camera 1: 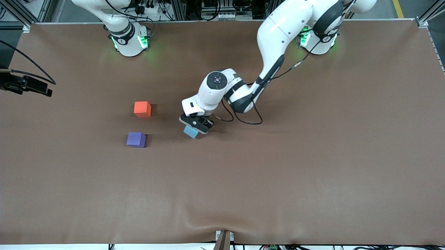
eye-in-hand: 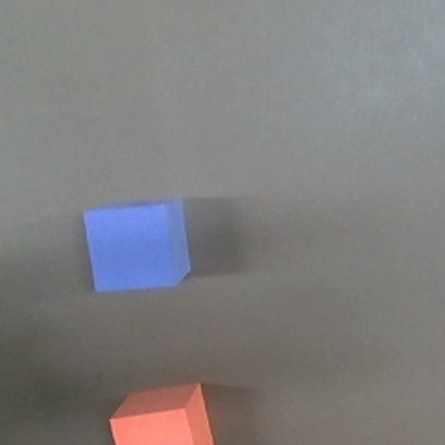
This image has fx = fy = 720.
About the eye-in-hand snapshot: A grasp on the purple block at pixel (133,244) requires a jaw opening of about 2.8 inches.
